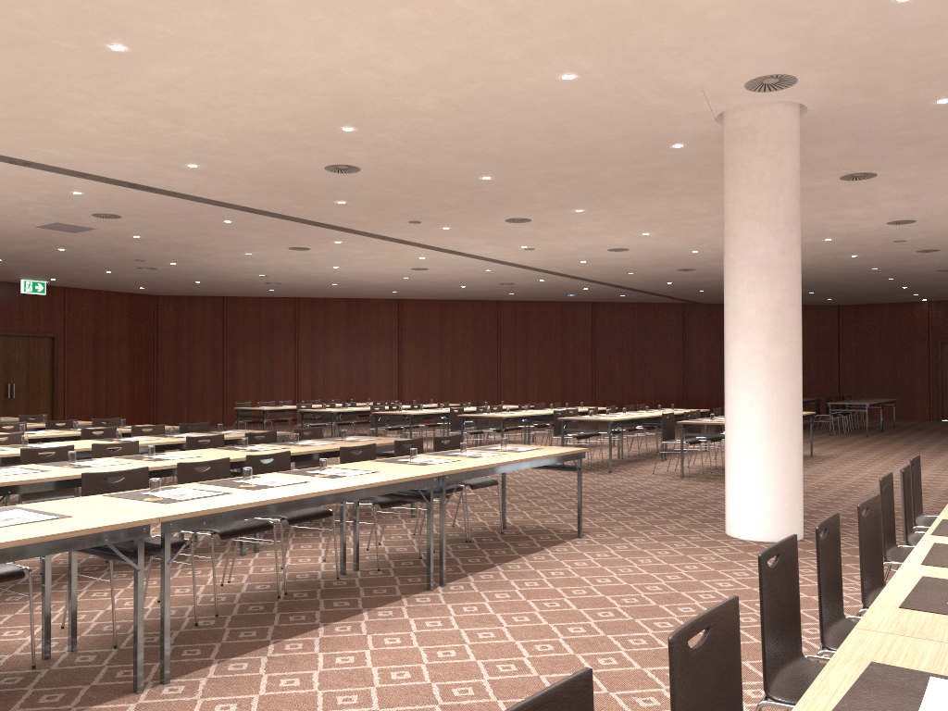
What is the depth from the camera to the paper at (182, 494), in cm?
473.0
